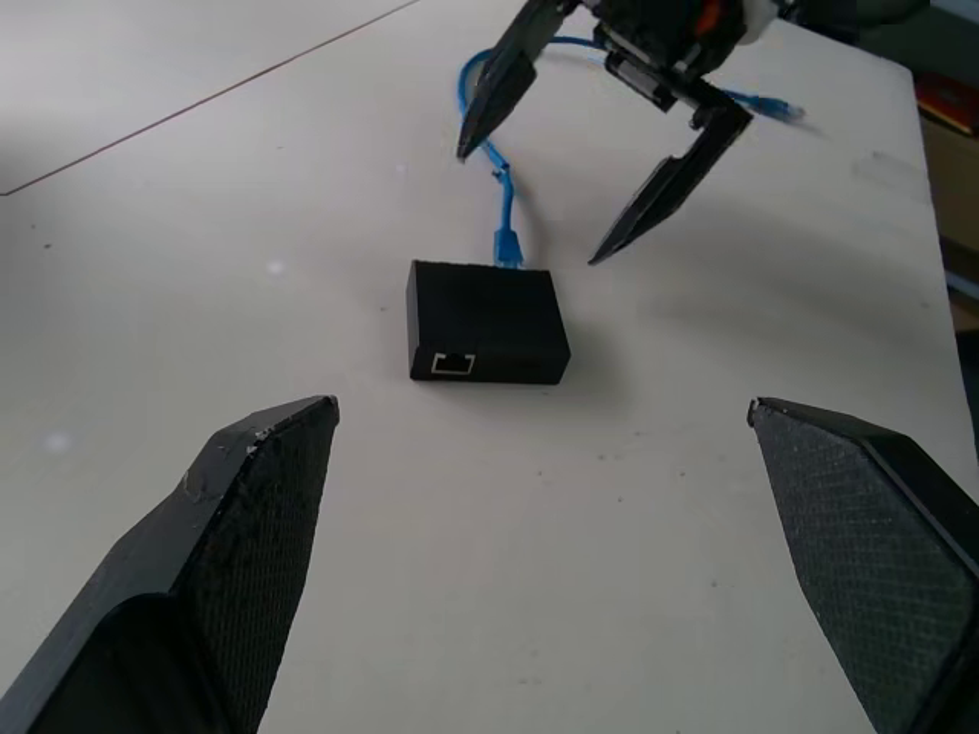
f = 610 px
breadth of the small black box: 5.6 cm
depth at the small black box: 21.5 cm
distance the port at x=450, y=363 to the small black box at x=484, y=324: 1.8 cm
